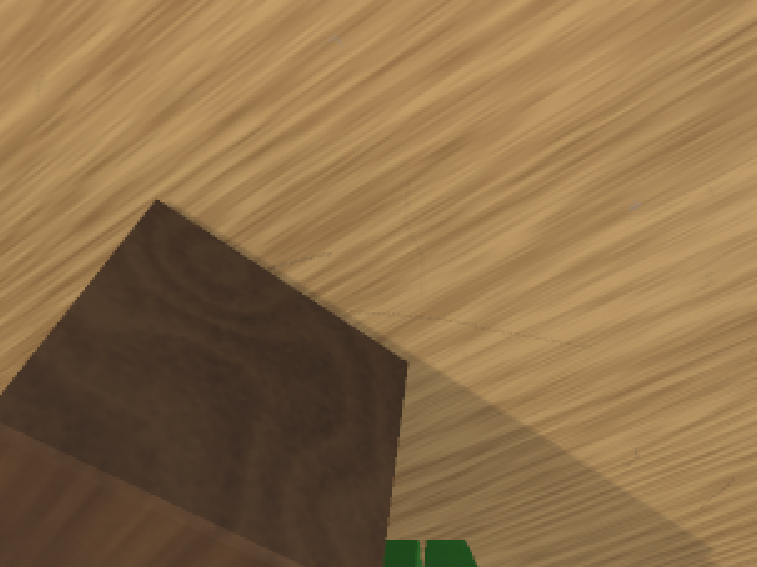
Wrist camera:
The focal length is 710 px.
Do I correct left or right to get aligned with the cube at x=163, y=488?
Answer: left
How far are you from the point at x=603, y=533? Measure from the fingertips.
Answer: approximately 46 mm
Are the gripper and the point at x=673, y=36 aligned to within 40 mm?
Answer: no
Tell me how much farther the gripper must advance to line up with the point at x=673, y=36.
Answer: approximately 24 mm
